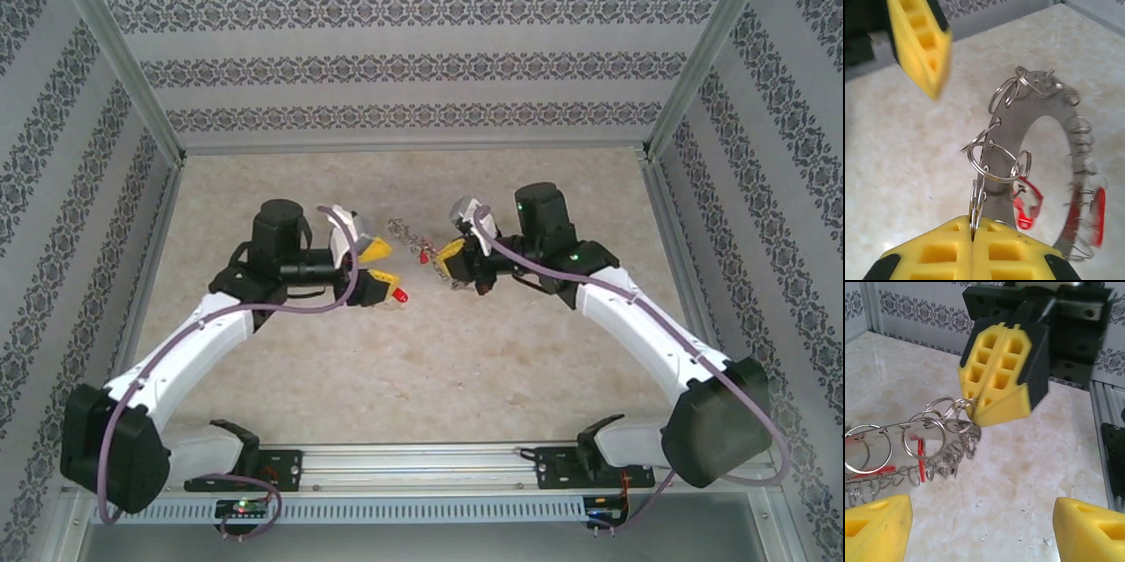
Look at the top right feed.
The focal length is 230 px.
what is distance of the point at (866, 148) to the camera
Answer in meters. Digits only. 0.448
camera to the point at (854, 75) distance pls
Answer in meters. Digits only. 0.652
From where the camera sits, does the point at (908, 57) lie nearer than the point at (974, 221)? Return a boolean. false
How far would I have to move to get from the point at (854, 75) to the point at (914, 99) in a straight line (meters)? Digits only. 0.275
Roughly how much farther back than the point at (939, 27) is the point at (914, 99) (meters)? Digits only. 0.393
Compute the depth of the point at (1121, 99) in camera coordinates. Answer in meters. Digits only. 0.436
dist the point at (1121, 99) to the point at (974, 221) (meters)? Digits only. 0.448
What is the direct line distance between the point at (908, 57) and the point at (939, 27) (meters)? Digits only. 0.026
